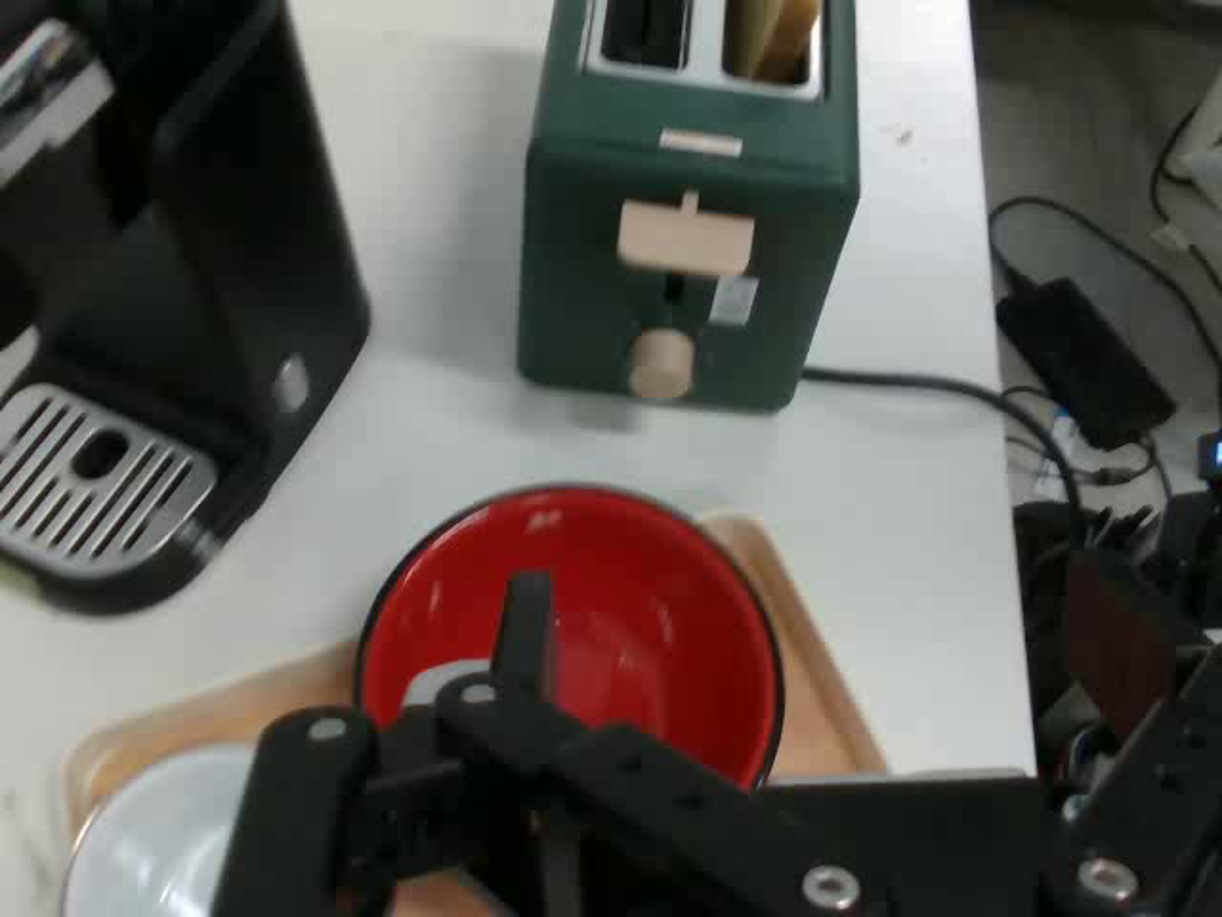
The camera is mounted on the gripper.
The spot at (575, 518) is 5.6 cm above the table.
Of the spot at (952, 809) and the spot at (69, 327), the spot at (952, 809) is higher.
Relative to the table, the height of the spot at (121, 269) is 11.4 cm.
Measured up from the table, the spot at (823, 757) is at 0.0 cm.
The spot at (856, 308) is 0.0 cm above the table.
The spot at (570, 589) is 2.7 cm above the table.
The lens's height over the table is 46.1 cm.
